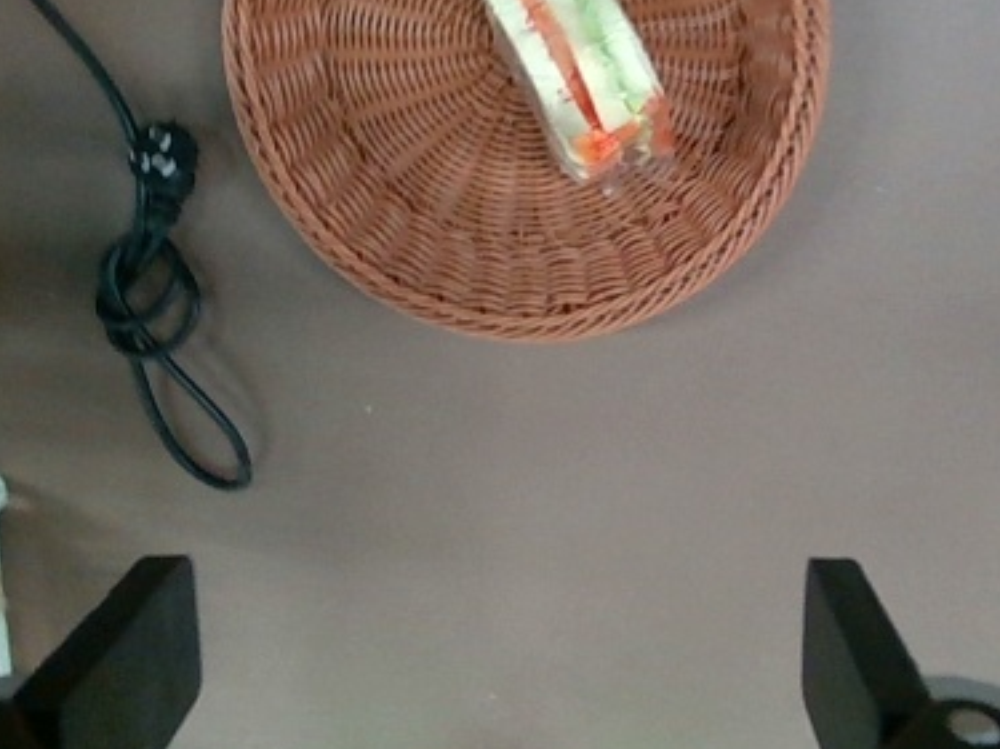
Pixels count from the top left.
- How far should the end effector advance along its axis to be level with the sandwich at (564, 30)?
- Around 0.306 metres forward.
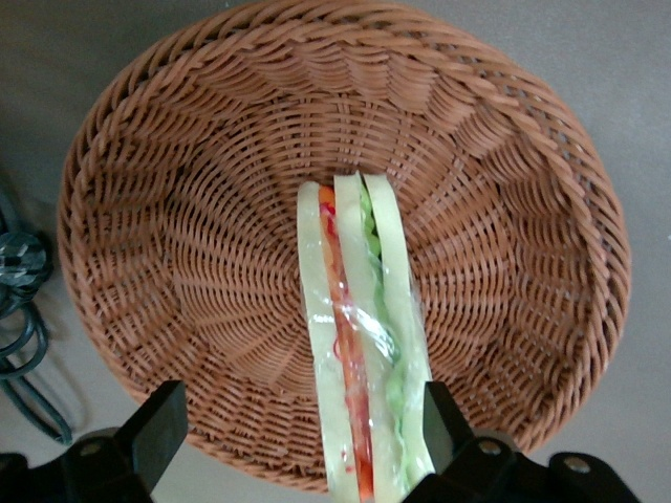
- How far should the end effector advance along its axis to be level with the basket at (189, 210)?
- Around 0.091 metres forward.
